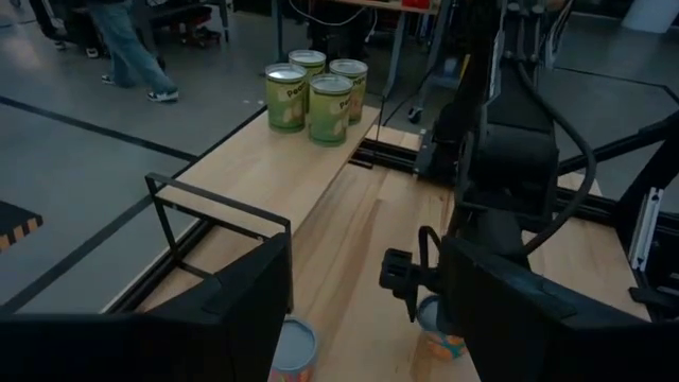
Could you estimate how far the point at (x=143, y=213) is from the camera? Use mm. 1810 mm.
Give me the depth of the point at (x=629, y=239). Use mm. 649 mm.
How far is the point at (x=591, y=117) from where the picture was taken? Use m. 3.126 m.
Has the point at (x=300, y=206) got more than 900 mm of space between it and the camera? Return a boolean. False
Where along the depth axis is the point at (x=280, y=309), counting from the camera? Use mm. 93 mm.
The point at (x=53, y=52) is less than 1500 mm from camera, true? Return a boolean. False
